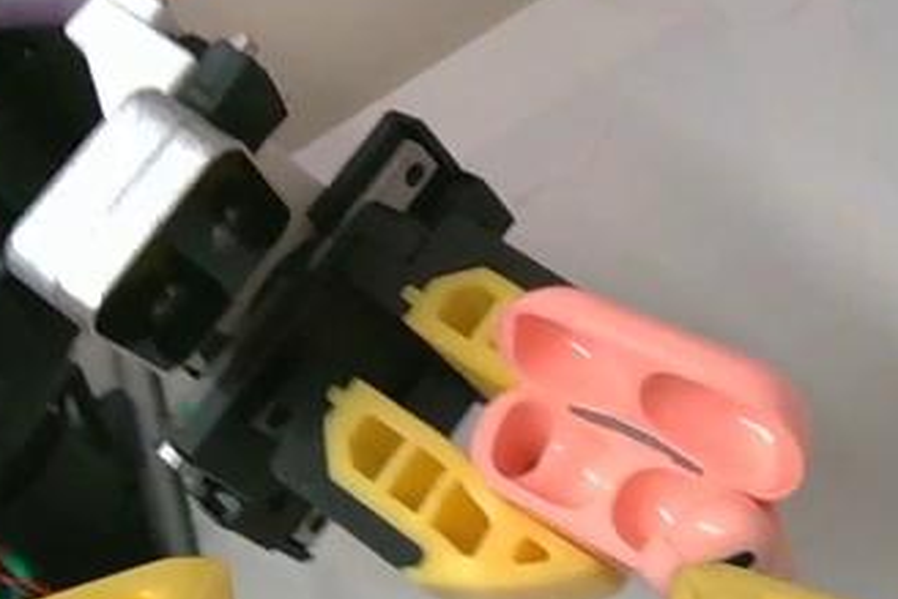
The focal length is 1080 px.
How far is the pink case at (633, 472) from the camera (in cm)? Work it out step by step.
True size ≈ 4.1 cm
Edges: (601, 553), (689, 337)
Apparent size = √((689 - 601)² + (553 - 337)²) = 233 px
Depth = focal length × true size / apparent size = 1080 × 4.1 / 233 = 19.0 cm
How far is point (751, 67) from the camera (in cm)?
56.6
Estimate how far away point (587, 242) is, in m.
0.519
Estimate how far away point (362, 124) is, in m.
0.710
